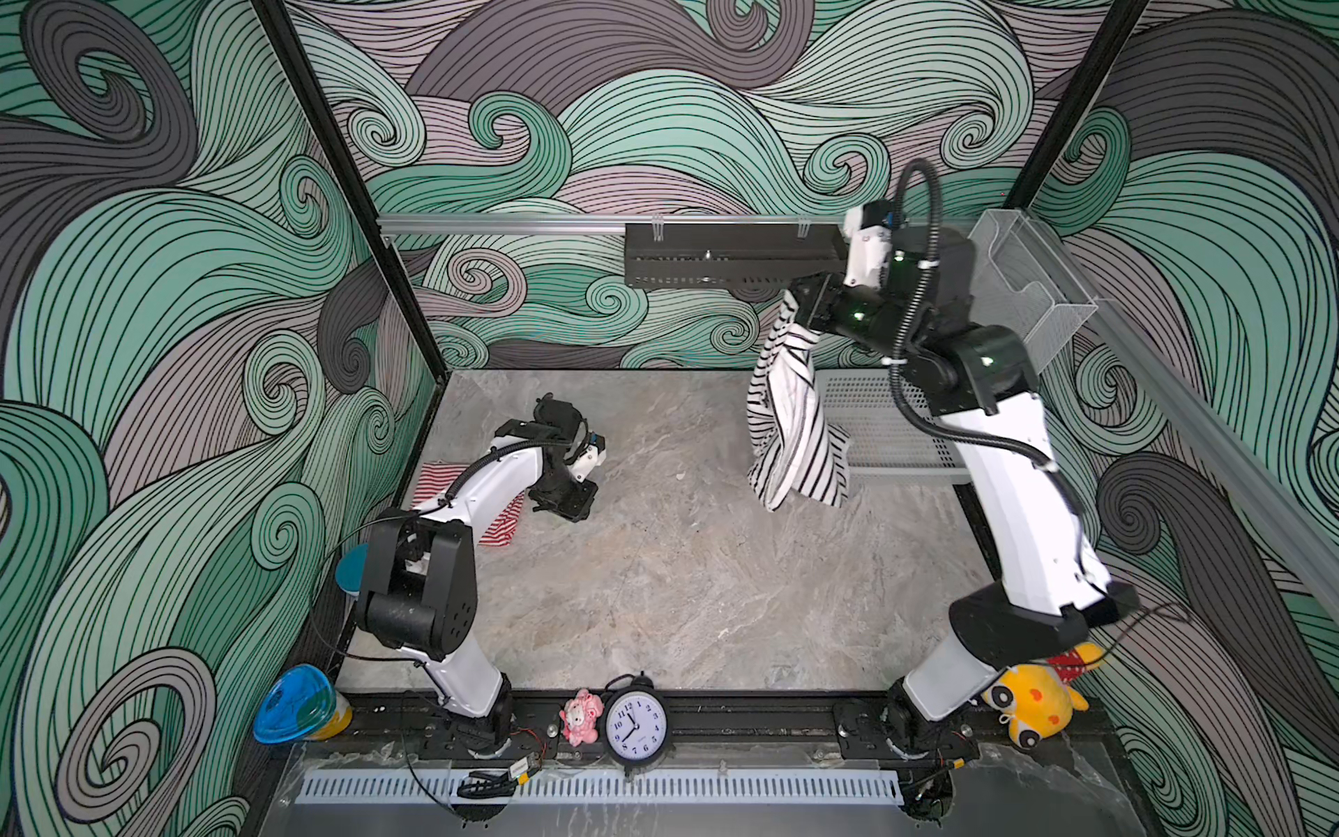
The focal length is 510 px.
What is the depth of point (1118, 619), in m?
0.41
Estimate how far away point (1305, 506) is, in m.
0.53
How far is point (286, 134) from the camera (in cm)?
77.0
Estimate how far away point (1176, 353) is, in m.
0.66
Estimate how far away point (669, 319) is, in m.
1.16
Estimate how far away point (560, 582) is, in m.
0.90
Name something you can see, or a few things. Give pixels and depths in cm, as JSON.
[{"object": "white slotted cable duct", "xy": [409, 787], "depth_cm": 70.8}, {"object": "blue yellow plastic toy", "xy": [300, 702], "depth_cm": 68.9}, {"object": "black round alarm clock", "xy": [636, 723], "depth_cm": 73.1}, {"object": "black base rail", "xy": [692, 713], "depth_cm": 77.3}, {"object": "pink plush toy", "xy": [579, 717], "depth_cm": 72.6}]
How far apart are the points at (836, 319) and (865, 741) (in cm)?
61.6
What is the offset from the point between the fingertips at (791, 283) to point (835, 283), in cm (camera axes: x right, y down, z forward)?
2.0, 2.6, -10.1
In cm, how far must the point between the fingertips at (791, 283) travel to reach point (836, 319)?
11.6
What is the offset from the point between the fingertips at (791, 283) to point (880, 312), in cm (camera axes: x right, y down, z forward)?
5.2, 6.4, -13.7
